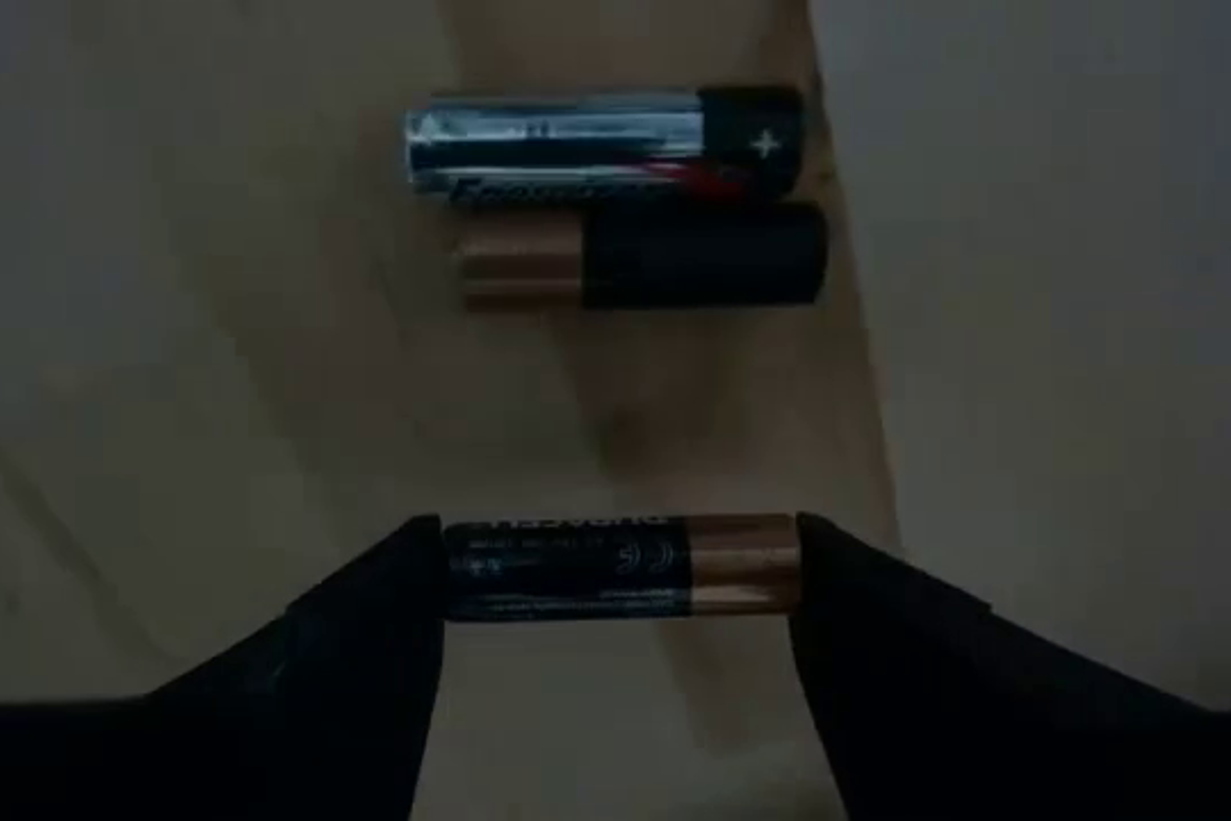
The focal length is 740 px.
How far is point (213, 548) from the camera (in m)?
0.12
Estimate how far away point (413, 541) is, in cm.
9.0
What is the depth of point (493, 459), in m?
0.12
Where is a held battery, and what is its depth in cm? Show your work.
Pixel: (621, 568)
Edges: (451, 573), (802, 563)
Apparent span = √((802 - 451)² + (573 - 563)²) = 351 px
Physical span ≈ 4.4 cm
Depth = focal length × physical span / apparent span = 740 × 4.4 / 351 = 9.3 cm
